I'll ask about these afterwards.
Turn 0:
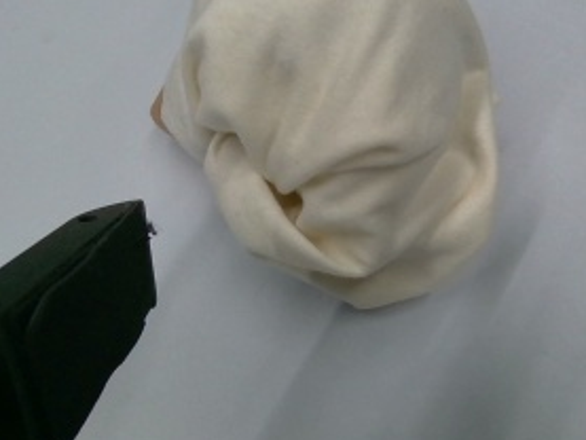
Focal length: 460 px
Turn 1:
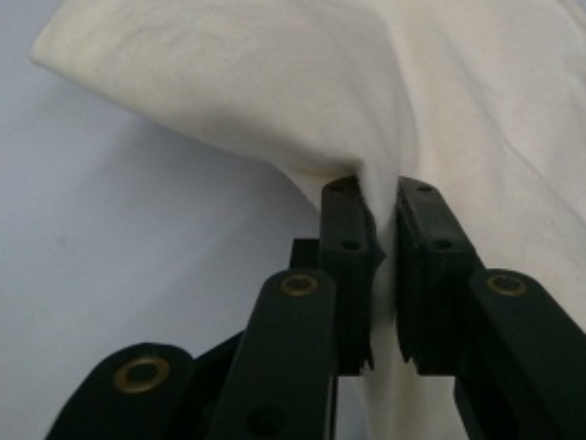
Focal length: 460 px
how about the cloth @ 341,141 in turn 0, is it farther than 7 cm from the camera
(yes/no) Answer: yes
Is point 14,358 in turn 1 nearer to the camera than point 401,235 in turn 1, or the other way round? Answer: point 401,235 in turn 1
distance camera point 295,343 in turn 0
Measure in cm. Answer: around 13.5 cm
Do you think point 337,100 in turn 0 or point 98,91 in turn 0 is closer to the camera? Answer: point 337,100 in turn 0
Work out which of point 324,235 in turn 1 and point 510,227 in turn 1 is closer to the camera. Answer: point 324,235 in turn 1
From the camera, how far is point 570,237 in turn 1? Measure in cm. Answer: around 12.8 cm
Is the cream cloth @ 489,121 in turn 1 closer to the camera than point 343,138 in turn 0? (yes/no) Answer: no
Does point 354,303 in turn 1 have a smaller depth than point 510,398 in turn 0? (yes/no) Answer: yes
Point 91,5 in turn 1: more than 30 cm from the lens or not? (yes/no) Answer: no
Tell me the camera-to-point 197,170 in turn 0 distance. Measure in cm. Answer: around 16.8 cm
